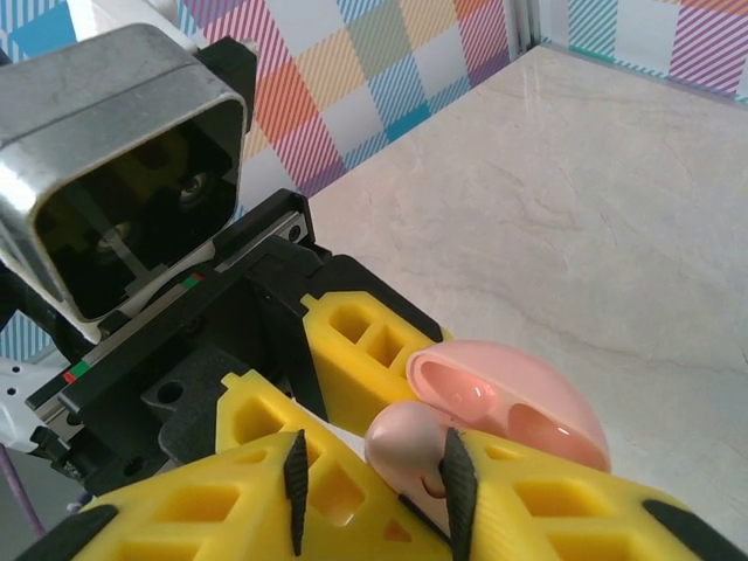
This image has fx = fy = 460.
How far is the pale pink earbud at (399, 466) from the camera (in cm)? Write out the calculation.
Physical span ≈ 1.5 cm
Edges: (371, 466), (439, 467)
Span in the image = sqrt((439 - 371)^2 + (467 - 466)^2) = 68 px
Depth = focal length * physical span / span in the image = 460 * 1.5 / 68 = 10.1 cm
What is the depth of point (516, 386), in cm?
9.5
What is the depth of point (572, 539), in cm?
5.6
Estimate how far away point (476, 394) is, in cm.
10.5
